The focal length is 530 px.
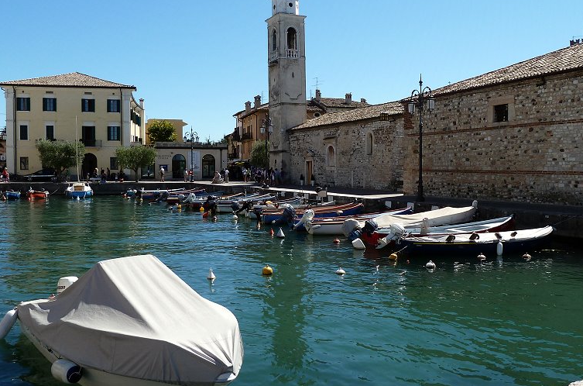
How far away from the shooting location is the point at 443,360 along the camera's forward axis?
331 inches

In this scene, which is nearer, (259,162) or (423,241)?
(423,241)

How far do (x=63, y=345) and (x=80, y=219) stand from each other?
74.6ft

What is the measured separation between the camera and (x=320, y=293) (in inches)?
493

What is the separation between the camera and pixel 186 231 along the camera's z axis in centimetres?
2406

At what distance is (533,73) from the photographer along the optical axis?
2109cm

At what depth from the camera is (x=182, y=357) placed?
6412 millimetres

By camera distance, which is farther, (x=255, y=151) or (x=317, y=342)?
(x=255, y=151)

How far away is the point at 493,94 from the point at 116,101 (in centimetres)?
4065

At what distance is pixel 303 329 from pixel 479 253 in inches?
338

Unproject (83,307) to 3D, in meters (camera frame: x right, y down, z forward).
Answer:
(-2.97, 1.63, 7.52)

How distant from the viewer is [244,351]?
870cm

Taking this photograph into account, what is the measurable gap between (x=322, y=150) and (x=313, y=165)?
1.99m

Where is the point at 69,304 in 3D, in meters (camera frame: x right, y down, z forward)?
(-3.31, 1.65, 7.84)

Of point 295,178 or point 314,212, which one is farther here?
point 295,178

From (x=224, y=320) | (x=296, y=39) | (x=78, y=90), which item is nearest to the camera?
(x=224, y=320)

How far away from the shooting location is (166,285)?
7827 mm

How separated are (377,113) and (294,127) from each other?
38.7 ft

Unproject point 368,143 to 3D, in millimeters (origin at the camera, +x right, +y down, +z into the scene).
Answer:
(4937, -3179, 34060)

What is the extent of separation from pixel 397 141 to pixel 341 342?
23476 mm

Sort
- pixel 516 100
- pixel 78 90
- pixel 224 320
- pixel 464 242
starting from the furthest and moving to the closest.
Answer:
pixel 78 90 > pixel 516 100 > pixel 464 242 > pixel 224 320

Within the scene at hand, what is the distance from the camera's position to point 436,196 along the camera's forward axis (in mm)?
26649

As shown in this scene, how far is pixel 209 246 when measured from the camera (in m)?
19.6
